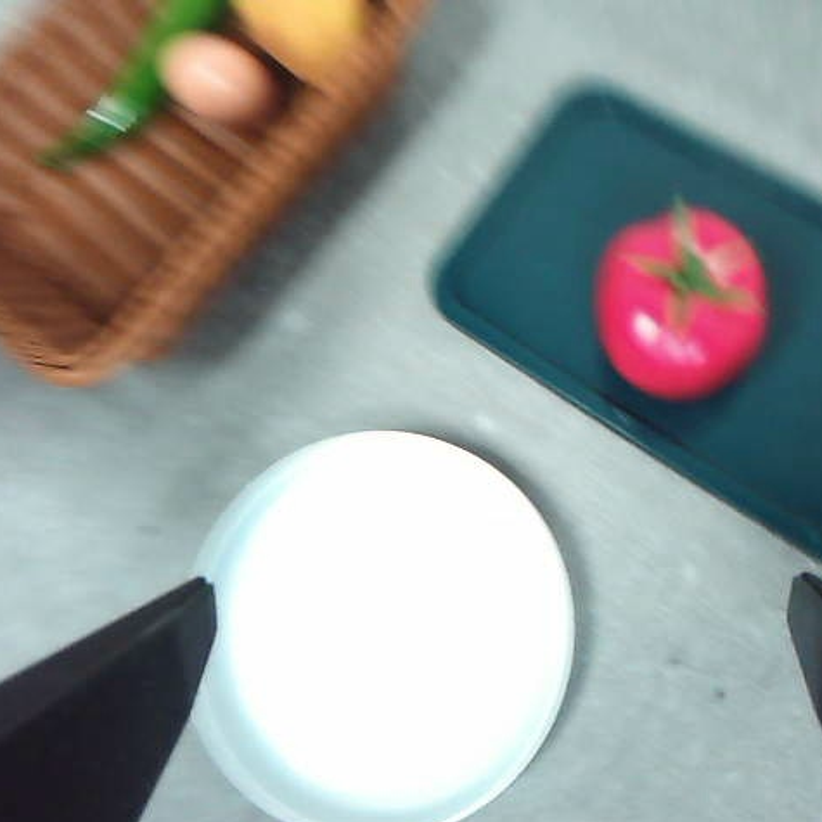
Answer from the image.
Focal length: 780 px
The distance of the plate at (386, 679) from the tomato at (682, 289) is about 229 mm.
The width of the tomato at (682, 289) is 77 mm.
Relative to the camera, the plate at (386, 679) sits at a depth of 377 mm.
